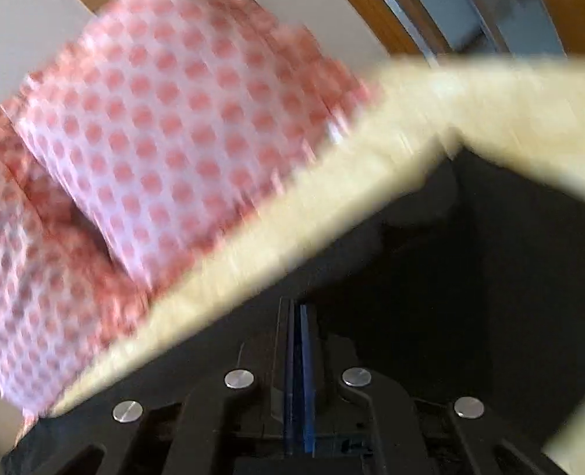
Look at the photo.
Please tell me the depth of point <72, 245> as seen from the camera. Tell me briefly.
Looks like 52.1 cm.
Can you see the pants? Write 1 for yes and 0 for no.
1
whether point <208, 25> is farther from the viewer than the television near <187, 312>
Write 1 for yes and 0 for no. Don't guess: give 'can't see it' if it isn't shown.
can't see it
